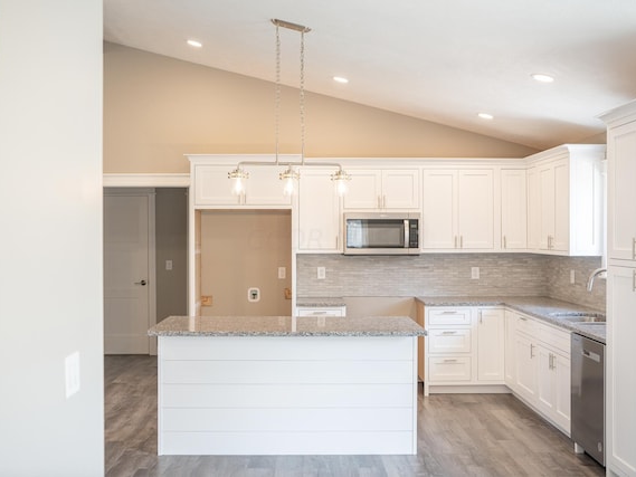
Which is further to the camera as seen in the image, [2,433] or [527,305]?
[527,305]

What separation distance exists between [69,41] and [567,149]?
4022mm

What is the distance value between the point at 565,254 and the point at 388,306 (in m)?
1.85

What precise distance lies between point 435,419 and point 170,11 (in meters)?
4.00

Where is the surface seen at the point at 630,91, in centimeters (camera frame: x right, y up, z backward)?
(212, 100, -328)

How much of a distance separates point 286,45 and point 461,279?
306 cm

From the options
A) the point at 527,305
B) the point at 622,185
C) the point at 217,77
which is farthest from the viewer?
the point at 217,77

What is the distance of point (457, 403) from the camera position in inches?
179

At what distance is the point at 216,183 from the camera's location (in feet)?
16.0

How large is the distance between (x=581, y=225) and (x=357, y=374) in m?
2.43

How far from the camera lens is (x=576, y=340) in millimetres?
3420

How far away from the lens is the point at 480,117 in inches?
186

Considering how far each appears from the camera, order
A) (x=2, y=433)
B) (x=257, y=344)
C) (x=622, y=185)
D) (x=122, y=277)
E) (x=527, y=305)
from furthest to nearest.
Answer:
(x=122, y=277) > (x=527, y=305) > (x=257, y=344) > (x=622, y=185) > (x=2, y=433)

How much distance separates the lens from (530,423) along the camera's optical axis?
158 inches

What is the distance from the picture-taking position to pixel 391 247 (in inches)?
193

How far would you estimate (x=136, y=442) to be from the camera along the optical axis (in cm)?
360

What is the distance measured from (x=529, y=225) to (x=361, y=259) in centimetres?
176

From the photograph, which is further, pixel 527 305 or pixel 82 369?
pixel 527 305

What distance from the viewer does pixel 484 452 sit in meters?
3.46

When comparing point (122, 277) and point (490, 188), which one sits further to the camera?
point (122, 277)

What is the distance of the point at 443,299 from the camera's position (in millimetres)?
4955

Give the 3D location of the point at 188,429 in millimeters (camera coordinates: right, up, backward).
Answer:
(-902, -1329, -3364)

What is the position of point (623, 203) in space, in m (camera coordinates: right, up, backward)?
(1.77, 0.20, -2.82)
